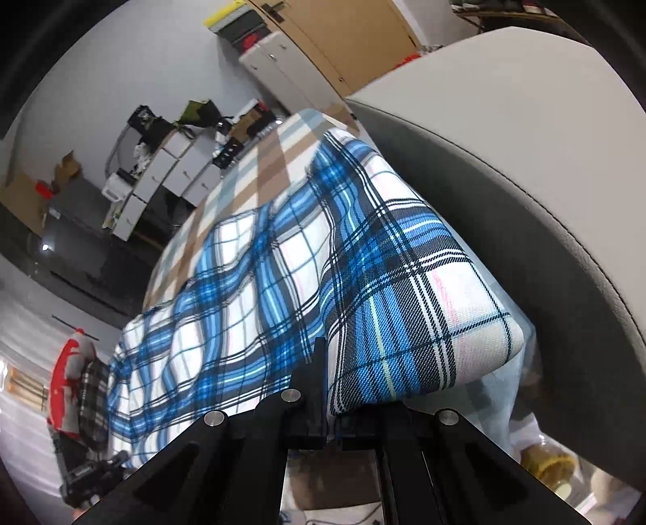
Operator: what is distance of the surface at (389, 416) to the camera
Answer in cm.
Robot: It's about 7 cm away.
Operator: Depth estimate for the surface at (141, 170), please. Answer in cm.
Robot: Around 108 cm.
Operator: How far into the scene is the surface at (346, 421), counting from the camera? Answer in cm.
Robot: 7 cm from the camera.
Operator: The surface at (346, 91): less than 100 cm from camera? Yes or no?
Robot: no
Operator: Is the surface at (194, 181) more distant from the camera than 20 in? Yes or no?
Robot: yes
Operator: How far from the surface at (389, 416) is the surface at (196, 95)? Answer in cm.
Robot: Somewhere around 183 cm.
